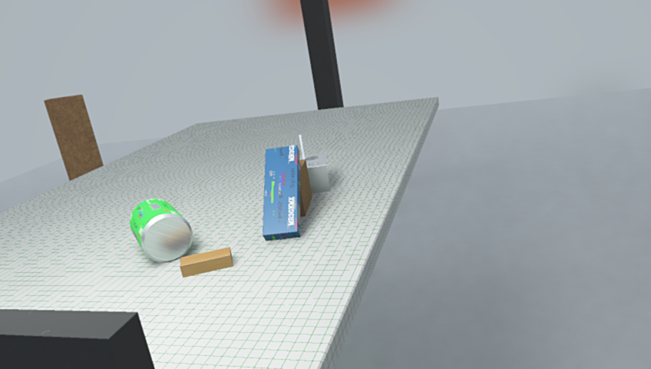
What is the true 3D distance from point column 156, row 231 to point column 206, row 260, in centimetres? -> 9.5
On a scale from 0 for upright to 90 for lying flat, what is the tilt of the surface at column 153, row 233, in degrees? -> 0
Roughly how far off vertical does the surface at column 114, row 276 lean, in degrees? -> 90
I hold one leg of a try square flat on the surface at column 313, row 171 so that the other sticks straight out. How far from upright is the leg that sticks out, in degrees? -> 89
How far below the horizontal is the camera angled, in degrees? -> 17
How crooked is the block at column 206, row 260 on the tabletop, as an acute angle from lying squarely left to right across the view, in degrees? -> 11
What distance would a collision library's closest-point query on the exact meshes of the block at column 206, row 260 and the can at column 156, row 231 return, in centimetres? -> 3.7
